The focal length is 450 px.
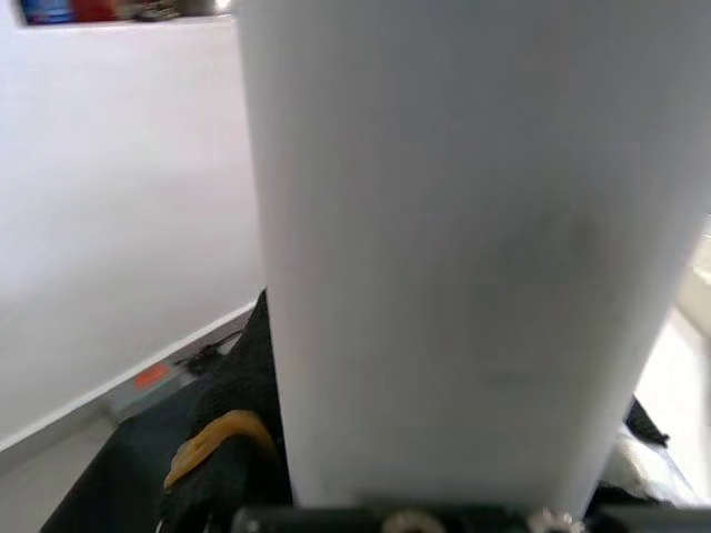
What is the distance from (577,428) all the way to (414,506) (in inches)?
1.04

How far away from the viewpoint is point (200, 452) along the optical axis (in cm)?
6.8

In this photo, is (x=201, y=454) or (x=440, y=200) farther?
(x=201, y=454)

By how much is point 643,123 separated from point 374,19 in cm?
2.9

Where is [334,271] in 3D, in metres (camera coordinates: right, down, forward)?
(-0.003, 0.001, 0.056)

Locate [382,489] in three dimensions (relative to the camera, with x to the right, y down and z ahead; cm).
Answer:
(0.4, 3.4, 6.7)

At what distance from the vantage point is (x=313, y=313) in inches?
2.37

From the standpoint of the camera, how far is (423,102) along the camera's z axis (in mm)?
45

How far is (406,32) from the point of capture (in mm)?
43

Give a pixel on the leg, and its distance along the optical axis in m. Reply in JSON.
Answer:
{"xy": [467, 255], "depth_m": 0.050}

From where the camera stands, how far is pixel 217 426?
0.069 metres

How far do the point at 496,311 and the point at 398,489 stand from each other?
3.3 cm

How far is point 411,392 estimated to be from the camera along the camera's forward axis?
5.9cm

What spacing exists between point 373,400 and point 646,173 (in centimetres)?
4.2

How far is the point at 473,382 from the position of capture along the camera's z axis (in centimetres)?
5.7

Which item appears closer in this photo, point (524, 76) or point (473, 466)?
point (524, 76)

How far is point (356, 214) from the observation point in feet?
0.170
